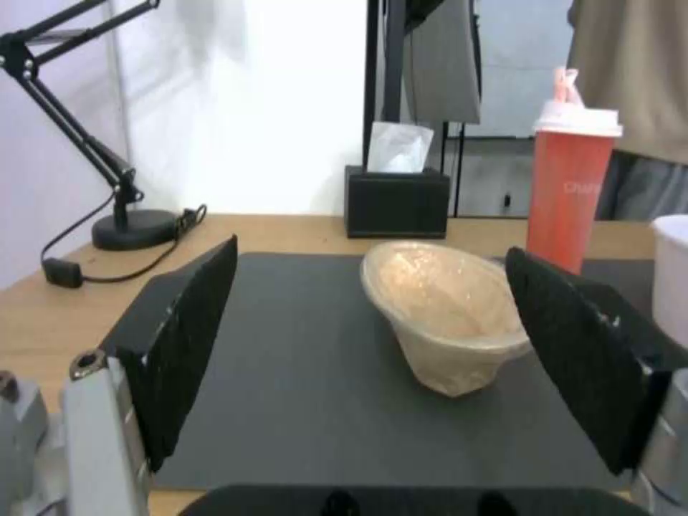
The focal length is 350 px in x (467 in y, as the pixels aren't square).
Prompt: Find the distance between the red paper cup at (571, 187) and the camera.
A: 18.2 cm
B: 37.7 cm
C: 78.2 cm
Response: B

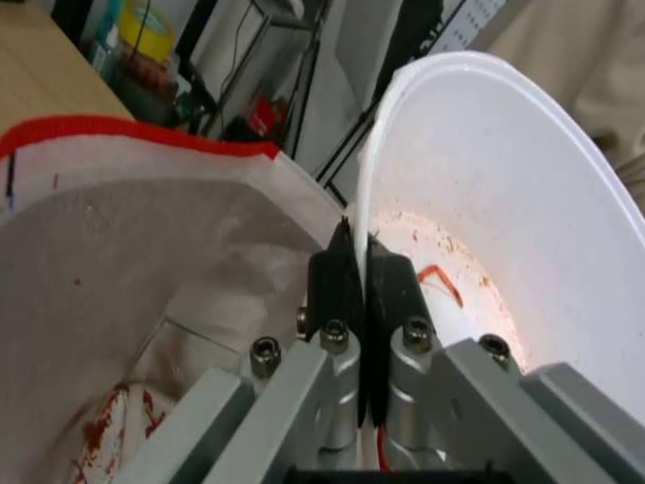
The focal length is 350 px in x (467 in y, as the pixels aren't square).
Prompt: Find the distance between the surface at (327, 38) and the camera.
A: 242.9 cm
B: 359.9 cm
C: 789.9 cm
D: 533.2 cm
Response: A

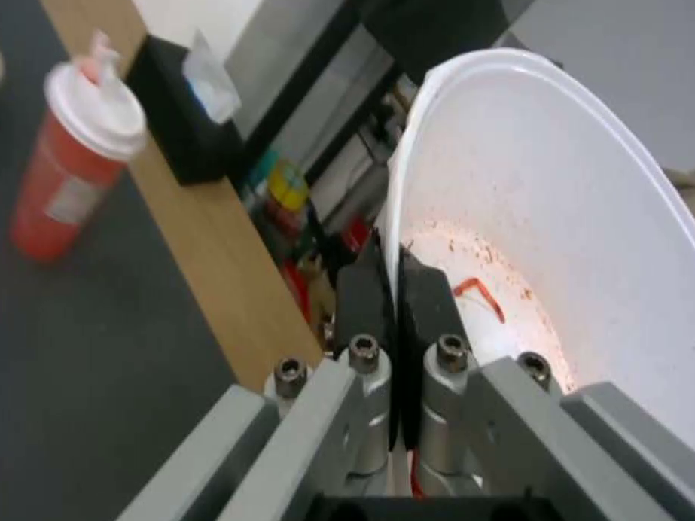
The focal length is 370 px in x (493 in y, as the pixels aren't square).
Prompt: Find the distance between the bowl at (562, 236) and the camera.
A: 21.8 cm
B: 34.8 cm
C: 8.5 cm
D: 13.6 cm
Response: A

